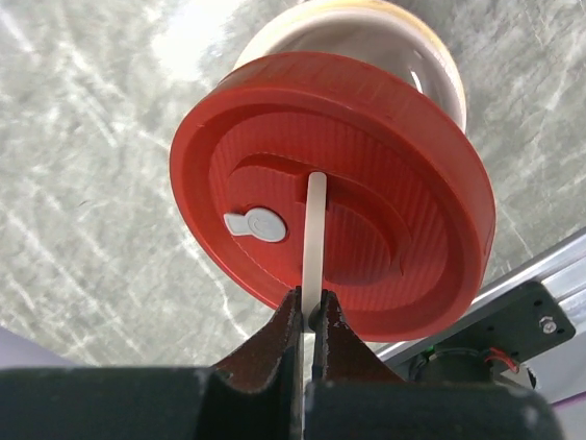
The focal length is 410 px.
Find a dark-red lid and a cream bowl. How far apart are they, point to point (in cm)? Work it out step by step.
Dark-red lid: at (344, 195), depth: about 12.8 cm
Cream bowl: at (354, 16), depth: about 16.6 cm
Gap across the image: about 7.9 cm
Depth gap = 16.6 - 12.8 = 3.8 cm
Straight-line distance = sqrt(gap across the image^2 + depth gap^2) = sqrt(7.9^2 + 3.8^2) = 8.8 cm
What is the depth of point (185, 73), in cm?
22.2
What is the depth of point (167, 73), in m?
0.223
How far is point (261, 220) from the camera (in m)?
0.142
